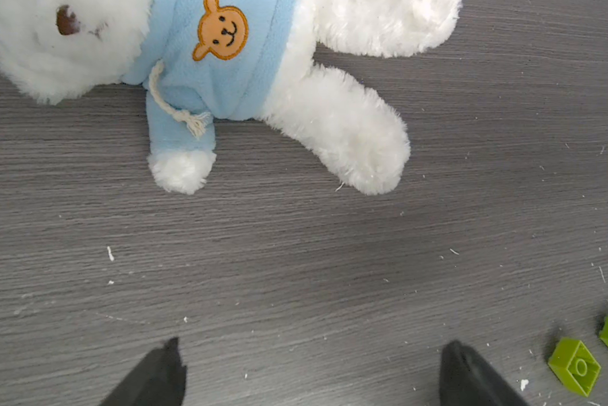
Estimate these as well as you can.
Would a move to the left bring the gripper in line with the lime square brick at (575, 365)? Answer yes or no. no
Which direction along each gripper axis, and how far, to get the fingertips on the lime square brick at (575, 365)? right 246 mm / down 231 mm / forward 168 mm
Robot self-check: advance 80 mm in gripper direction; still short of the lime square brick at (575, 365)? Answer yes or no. yes
